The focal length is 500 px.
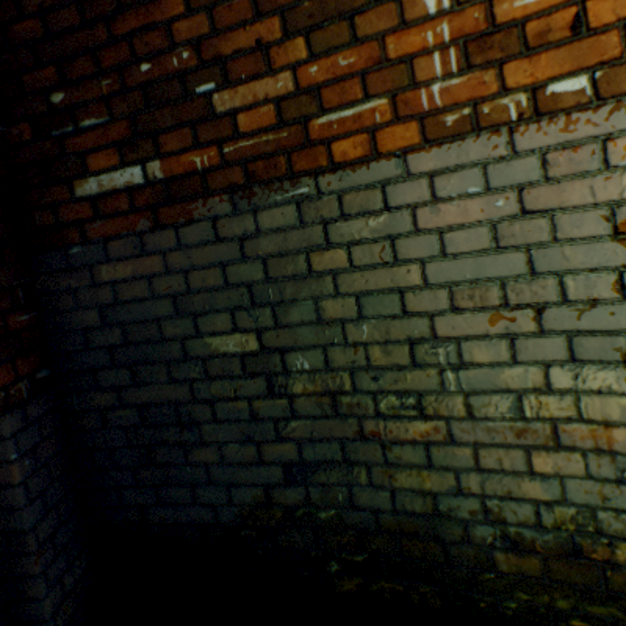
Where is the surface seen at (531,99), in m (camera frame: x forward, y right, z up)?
(1.49, 0.62, 0.63)

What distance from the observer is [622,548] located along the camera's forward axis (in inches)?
68.1

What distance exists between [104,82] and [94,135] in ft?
0.71

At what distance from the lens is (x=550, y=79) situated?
4.75 ft

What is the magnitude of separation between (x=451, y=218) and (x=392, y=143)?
313 mm

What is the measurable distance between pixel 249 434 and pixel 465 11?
1.68 m

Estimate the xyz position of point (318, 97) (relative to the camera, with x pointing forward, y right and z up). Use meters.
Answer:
(1.68, 0.01, 0.75)

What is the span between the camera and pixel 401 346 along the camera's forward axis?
1.83 meters

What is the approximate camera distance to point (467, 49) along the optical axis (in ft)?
4.91

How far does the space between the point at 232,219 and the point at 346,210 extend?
17.6 inches

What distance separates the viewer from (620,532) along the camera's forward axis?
1719 mm

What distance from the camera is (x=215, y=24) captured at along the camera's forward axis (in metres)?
1.68

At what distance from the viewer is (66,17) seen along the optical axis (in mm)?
1763

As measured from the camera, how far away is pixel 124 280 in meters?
2.06

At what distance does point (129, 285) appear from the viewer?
2059 mm

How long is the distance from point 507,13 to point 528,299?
0.85m

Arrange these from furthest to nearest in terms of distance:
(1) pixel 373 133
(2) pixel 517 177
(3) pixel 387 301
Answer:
(3) pixel 387 301 → (1) pixel 373 133 → (2) pixel 517 177

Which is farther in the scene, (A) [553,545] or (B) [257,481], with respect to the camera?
(B) [257,481]

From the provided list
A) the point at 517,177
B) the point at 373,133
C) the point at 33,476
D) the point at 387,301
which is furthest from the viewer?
the point at 33,476

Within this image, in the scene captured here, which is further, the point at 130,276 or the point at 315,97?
the point at 130,276

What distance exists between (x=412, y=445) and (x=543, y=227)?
34.2 inches

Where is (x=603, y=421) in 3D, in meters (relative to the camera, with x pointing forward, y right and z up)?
(1.65, 0.85, -0.31)

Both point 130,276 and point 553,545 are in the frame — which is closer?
point 553,545
